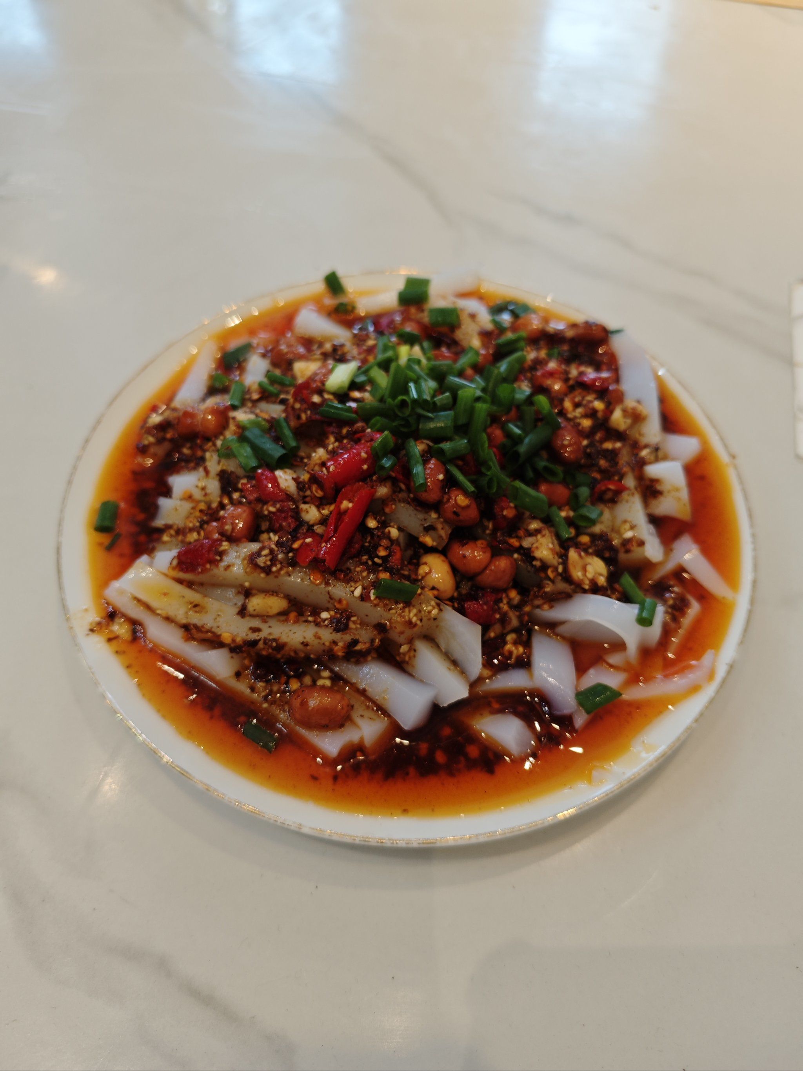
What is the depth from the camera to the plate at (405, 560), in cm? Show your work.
Opposite edges: (56, 556), (754, 556)
Real size across the line of sight ≈ 23.0 cm
Apparent size = 754 − 56 = 698 px
Focal length ≈ 770 px
Depth = focal length × real size / apparent size = 770 × 23.0 / 698 = 25.4 cm
